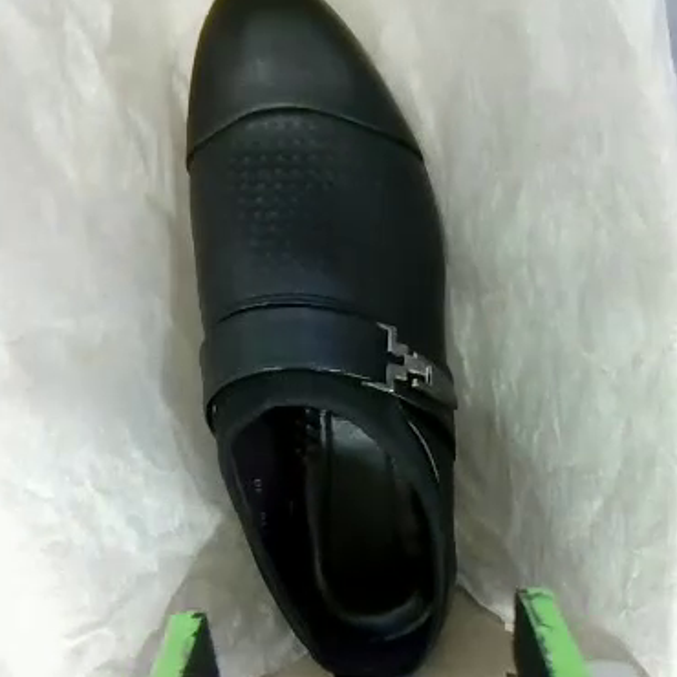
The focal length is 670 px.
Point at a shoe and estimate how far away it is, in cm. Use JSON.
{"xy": [315, 213], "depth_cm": 21.0}
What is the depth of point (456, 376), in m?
0.271
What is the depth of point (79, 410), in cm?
19.8
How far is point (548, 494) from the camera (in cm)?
23.1
